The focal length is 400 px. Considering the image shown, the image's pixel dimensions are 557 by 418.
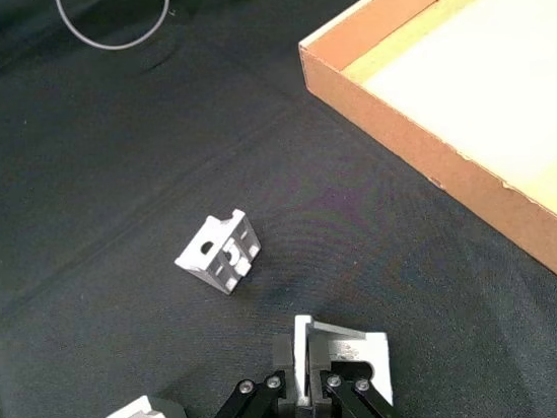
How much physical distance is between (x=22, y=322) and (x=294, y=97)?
23.0cm

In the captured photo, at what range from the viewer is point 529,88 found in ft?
0.847

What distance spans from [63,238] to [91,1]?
0.933ft

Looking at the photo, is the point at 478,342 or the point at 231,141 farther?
the point at 231,141

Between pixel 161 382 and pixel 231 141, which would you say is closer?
pixel 161 382

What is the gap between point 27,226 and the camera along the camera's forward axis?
273 mm

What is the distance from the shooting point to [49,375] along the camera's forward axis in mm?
216

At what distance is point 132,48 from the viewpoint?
1.165 ft

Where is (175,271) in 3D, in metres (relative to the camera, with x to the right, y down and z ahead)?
(-0.061, 0.037, 0.235)

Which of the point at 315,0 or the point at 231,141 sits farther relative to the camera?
the point at 315,0

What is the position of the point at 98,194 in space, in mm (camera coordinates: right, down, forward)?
(-126, -10, 276)

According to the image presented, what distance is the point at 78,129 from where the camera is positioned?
31.4 cm

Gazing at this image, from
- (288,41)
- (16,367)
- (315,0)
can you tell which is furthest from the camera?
(315,0)

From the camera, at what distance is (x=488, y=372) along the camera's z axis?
182 mm

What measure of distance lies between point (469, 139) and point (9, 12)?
0.482 m

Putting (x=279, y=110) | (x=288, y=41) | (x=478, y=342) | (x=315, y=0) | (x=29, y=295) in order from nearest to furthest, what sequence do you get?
(x=478, y=342) → (x=29, y=295) → (x=279, y=110) → (x=288, y=41) → (x=315, y=0)

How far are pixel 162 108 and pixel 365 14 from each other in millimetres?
164

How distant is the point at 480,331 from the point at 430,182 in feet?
0.285

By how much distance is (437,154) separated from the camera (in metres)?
0.216

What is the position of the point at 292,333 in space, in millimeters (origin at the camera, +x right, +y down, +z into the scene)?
(7, 63, 205)

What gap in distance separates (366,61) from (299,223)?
0.466 ft

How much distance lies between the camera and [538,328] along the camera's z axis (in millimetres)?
188

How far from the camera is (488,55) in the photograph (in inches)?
10.98
